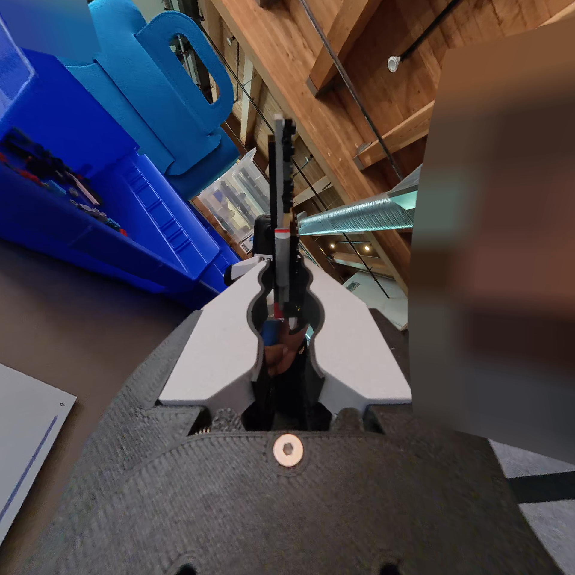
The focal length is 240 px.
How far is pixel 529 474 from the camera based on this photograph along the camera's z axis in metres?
0.204

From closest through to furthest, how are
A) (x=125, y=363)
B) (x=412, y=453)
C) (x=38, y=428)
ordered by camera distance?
(x=412, y=453) → (x=38, y=428) → (x=125, y=363)

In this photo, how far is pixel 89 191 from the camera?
35.2 cm

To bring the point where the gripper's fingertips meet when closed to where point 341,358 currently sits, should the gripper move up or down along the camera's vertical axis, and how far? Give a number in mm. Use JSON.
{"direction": "down", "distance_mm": 38}

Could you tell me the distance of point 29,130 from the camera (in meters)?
0.319

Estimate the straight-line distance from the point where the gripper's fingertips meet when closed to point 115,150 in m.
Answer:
0.429

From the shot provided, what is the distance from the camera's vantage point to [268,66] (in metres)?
3.333

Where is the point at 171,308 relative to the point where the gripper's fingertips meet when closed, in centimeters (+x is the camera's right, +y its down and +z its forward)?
(-15.8, 4.5, 17.6)

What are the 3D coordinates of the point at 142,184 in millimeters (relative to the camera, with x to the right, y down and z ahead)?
(-229, -163, 380)

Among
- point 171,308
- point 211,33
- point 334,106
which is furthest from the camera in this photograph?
point 211,33

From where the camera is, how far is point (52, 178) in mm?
299

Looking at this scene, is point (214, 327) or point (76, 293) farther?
point (76, 293)

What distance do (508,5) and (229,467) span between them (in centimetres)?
301.9

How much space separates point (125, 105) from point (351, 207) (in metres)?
3.453

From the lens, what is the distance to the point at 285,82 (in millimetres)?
3411

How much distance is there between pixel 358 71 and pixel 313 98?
2.395 ft

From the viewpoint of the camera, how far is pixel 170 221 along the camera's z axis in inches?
13.65

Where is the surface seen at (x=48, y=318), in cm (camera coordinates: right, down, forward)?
(-15.6, 2.0, 15.8)

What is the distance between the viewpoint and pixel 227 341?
3.19 inches

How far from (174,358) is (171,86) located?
0.586 metres

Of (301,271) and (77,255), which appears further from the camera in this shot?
(77,255)

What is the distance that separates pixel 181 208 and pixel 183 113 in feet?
0.861

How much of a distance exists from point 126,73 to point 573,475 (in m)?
0.783

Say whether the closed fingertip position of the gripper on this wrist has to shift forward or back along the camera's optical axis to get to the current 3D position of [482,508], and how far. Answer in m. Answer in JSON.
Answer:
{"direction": "back", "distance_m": 0.108}

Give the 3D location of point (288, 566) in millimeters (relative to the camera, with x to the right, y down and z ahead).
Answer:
(0, 43, 37)

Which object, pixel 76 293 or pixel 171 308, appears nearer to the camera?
pixel 76 293

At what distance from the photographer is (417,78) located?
2481mm
